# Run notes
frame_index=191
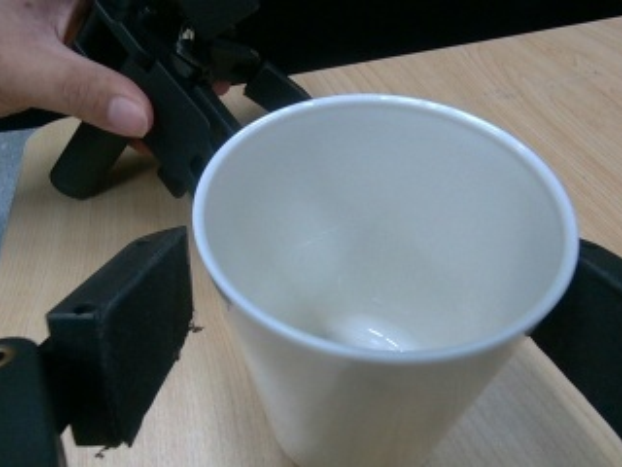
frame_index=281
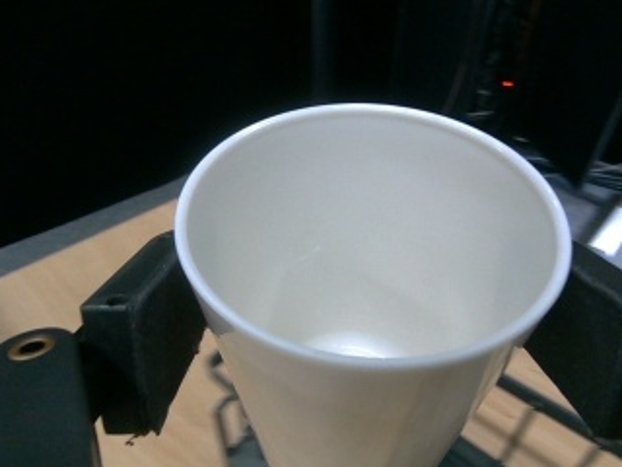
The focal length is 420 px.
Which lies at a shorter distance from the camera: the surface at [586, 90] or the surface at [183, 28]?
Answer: The surface at [183, 28]
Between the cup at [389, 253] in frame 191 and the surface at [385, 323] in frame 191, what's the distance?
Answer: 0.033 m
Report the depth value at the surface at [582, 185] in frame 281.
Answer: 1.483 m
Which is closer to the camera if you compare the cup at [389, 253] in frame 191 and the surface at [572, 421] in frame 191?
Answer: The cup at [389, 253] in frame 191
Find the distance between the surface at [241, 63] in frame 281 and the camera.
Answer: 1.087 m
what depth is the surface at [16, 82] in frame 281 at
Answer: 0.793 m
